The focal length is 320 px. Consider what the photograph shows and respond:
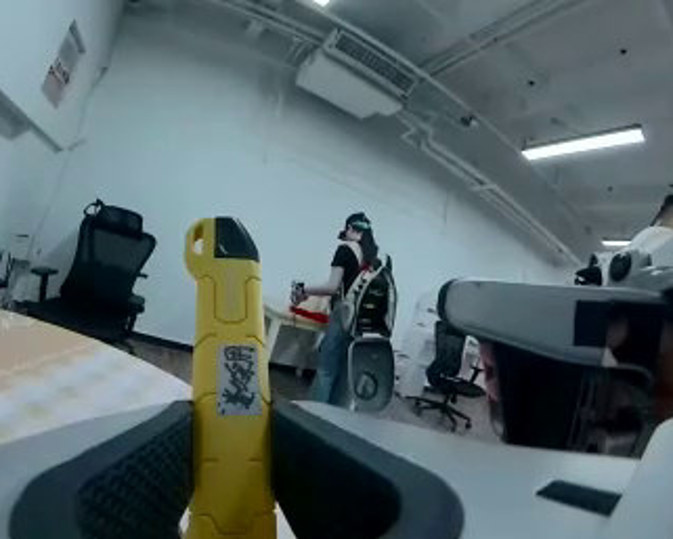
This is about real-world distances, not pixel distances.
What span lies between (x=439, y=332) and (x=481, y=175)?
1.930m

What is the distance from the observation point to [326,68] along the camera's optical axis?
99.97 inches

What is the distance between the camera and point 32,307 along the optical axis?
3.597ft

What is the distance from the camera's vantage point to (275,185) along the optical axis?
299.7 centimetres

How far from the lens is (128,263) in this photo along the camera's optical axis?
1.624 m

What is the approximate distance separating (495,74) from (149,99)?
3.498 meters

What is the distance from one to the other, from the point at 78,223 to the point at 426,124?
3.546 m

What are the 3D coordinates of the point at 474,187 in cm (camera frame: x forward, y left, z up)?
(411.8, -181.1, 100.7)

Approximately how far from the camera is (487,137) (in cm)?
424.2

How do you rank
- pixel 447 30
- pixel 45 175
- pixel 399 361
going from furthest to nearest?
pixel 399 361
pixel 447 30
pixel 45 175

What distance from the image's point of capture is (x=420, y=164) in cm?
408.5

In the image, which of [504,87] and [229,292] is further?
[504,87]

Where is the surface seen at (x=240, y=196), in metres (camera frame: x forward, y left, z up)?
(2.800, 0.875, 0.691)

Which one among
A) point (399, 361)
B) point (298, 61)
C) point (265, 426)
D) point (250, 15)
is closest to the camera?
point (265, 426)

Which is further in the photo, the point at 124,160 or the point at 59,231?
the point at 124,160

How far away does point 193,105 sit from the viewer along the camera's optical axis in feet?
8.032

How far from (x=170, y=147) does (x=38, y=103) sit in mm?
1255

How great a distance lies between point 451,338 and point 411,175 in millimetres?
1979

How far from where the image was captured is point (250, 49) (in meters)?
2.683

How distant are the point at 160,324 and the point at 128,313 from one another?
3.391ft

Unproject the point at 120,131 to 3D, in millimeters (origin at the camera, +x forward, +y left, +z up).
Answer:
(2101, 1774, 1208)

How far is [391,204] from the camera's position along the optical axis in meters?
3.854

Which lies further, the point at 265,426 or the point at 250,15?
the point at 250,15
